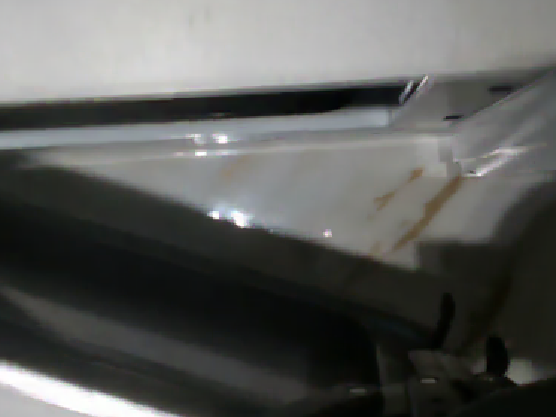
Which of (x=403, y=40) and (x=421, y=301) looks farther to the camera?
(x=421, y=301)

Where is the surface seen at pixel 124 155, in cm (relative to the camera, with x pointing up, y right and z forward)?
(3.5, -10.1, 45.1)

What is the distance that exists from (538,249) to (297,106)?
18.3 cm

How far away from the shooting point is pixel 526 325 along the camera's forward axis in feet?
1.402

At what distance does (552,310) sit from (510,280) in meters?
0.033

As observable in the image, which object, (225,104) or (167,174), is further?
(167,174)

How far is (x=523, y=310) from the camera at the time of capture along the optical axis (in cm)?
42.8

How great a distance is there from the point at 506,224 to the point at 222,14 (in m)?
0.312

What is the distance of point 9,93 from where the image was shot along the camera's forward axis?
17.2 centimetres

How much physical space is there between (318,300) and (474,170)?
131mm

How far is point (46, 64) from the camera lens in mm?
172

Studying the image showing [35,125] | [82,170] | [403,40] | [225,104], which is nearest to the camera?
[403,40]

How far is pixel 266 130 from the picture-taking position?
1.383ft

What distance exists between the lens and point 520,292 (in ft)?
1.404

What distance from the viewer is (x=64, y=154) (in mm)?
454

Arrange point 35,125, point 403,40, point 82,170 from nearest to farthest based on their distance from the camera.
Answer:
1. point 403,40
2. point 35,125
3. point 82,170

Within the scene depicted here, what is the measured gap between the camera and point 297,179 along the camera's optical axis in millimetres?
440

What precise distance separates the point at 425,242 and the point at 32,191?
0.260m

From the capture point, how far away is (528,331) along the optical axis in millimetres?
427

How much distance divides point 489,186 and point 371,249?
86mm

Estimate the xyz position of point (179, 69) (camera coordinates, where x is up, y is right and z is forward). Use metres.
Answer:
(0.034, -0.024, 0.169)

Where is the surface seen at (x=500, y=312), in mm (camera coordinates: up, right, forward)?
(-67, 144, 429)

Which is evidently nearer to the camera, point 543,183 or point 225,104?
point 225,104
